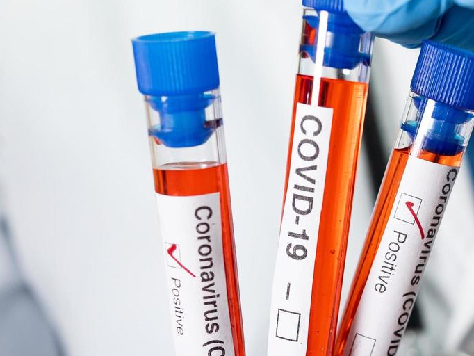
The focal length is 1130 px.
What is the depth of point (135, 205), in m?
0.361
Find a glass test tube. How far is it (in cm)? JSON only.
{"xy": [315, 199], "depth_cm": 22.8}
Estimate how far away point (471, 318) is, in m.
0.349
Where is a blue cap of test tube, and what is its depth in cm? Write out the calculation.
Location: (178, 83)
Edge pixels: (171, 32), (187, 147)
Size in pixels = sqrt((187 - 171)^2 + (147 - 32)^2) = 116 px
Actual size ≈ 2.2 cm
Distance from the camera = focal length * actual size / size in pixels = 1130 * 2.2 / 116 = 21.4 cm
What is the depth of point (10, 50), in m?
0.369
